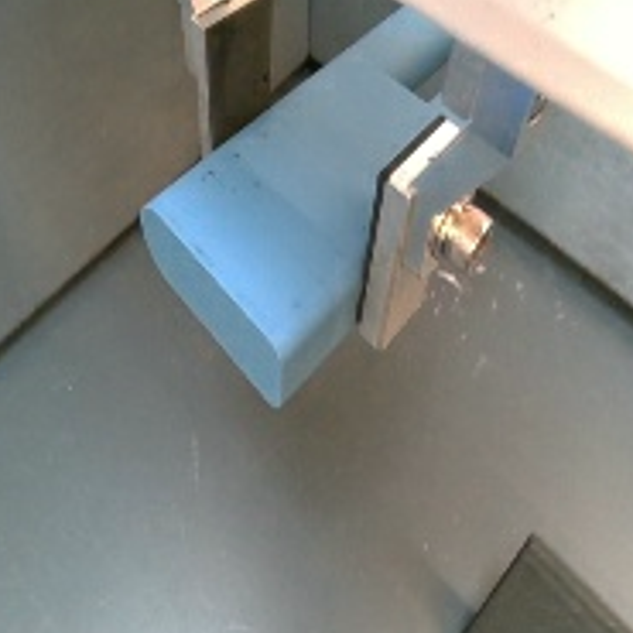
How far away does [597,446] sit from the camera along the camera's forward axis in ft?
0.797

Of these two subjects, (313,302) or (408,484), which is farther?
(408,484)

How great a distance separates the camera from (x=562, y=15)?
0.214 ft

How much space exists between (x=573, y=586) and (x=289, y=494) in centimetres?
10.5

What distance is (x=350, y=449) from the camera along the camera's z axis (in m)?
0.233

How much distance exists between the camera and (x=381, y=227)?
0.123 meters

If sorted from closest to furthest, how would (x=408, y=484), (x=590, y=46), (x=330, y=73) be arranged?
(x=590, y=46)
(x=330, y=73)
(x=408, y=484)

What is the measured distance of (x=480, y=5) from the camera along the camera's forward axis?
71 mm

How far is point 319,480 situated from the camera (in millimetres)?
226

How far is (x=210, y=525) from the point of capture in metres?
0.214

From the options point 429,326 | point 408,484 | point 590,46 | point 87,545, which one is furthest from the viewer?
point 429,326

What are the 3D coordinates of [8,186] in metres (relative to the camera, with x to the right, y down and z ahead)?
(-0.139, -0.044, 0.231)

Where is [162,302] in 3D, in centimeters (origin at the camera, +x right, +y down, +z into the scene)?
(-7.5, -0.5, 25.7)

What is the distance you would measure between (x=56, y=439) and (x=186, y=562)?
0.236ft

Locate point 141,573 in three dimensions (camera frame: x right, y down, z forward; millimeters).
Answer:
(-69, 76, 204)

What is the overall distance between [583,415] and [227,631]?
17.0 centimetres

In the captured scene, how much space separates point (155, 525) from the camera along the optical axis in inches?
8.36

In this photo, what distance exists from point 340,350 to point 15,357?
0.500 feet

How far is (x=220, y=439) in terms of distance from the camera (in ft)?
0.755

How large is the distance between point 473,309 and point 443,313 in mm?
15

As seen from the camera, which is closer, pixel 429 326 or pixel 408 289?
pixel 408 289

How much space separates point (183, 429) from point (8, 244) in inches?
4.02
